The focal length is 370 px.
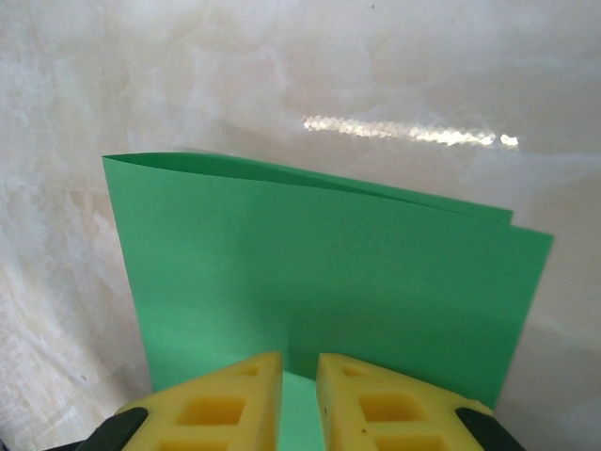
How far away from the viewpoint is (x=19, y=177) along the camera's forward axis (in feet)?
0.549

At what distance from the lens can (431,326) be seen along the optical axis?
7.2cm

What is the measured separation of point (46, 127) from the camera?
141 mm

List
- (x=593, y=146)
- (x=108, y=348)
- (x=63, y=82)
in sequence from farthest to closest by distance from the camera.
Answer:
(x=108, y=348), (x=63, y=82), (x=593, y=146)

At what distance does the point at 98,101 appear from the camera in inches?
4.61

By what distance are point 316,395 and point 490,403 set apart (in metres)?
0.042

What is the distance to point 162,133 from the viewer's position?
4.07 inches

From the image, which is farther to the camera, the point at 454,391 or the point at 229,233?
the point at 229,233

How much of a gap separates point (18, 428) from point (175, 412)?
330 mm

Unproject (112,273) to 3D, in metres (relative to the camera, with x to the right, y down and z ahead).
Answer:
(-0.072, 0.018, 0.140)

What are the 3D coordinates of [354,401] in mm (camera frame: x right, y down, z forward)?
(10, 31, 65)

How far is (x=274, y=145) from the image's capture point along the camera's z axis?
83mm

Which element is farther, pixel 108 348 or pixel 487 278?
pixel 108 348

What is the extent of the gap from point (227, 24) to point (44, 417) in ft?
0.921

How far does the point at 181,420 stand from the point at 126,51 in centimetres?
9.6

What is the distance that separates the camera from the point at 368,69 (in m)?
0.067

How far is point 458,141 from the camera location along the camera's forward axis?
0.062 metres

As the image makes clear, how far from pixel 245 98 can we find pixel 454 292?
60mm

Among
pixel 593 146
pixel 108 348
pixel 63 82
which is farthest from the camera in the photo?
pixel 108 348

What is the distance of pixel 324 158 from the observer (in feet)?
0.251

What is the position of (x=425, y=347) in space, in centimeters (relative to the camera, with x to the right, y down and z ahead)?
(2.5, 2.5, 7.4)

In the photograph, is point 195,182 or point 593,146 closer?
point 593,146

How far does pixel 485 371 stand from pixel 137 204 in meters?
0.098
